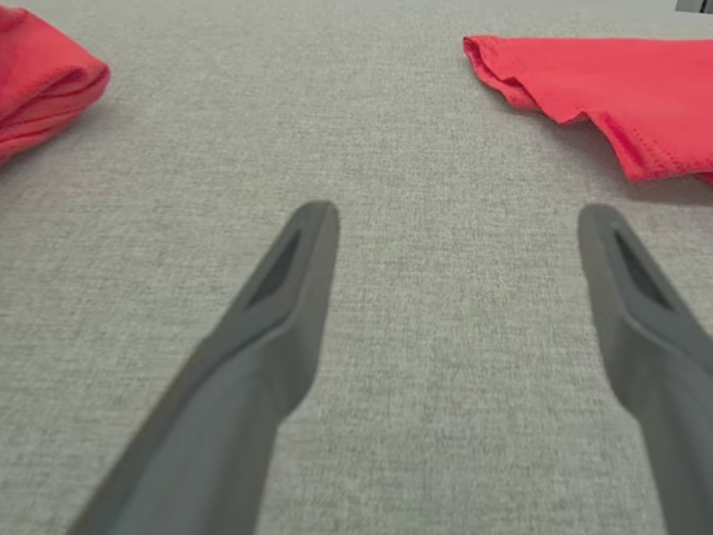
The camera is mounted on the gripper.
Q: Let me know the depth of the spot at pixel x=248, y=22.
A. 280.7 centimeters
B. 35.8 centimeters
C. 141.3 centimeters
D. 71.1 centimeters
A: B
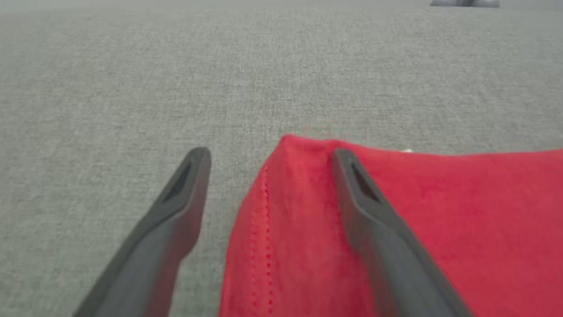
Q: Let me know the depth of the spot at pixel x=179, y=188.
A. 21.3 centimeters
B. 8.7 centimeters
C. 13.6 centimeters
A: B
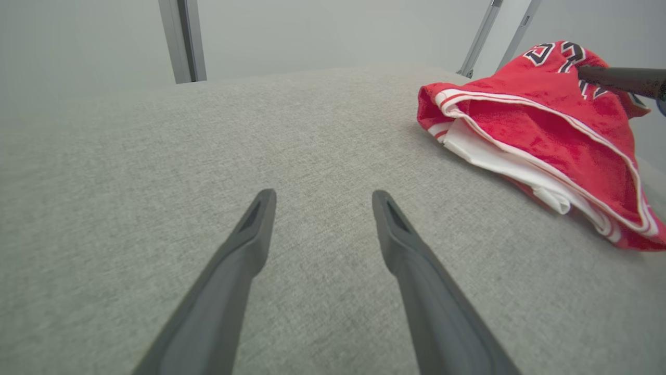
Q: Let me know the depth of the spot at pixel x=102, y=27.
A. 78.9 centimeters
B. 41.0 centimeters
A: B
